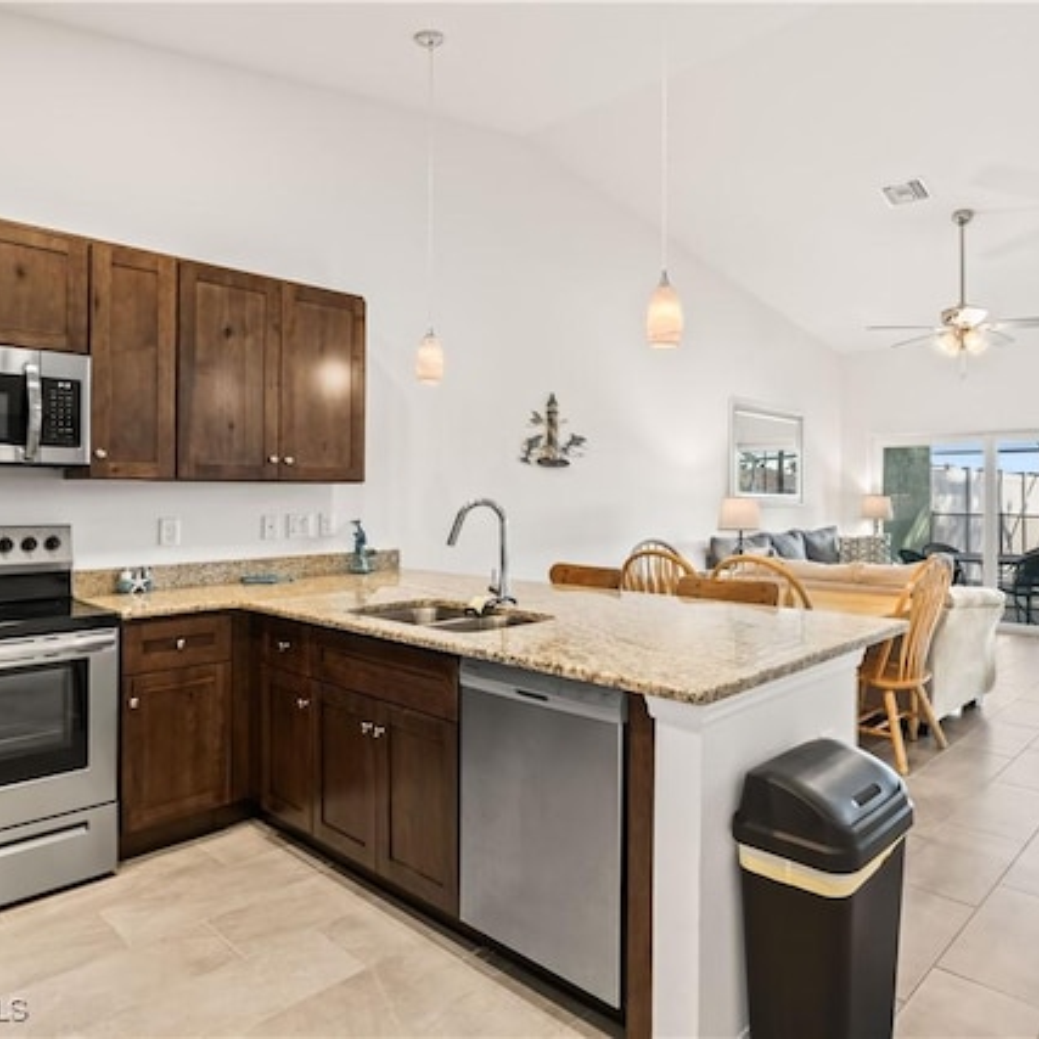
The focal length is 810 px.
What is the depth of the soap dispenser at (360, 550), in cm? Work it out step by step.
Endpoints: (361, 519), (361, 574)
Actual size ≈ 28.2 cm
Size in the image = 574 - 519 = 55 px
Distance from the camera = focal length · actual size / size in the image = 810 · 28.2 / 55 = 415.3 cm
